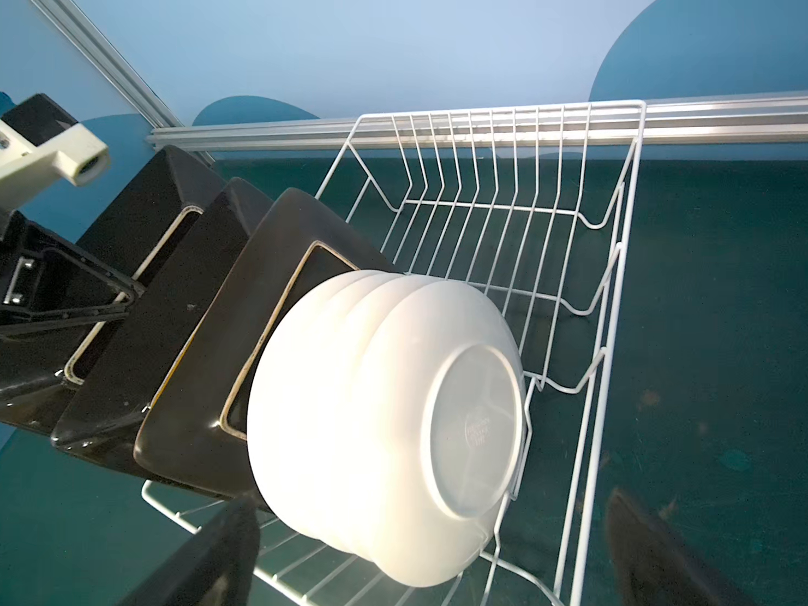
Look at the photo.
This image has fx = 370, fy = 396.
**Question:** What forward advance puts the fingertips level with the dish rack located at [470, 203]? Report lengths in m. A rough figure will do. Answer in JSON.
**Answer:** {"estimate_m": 0.43}

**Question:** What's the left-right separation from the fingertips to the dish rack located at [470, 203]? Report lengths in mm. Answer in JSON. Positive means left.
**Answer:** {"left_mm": -68}

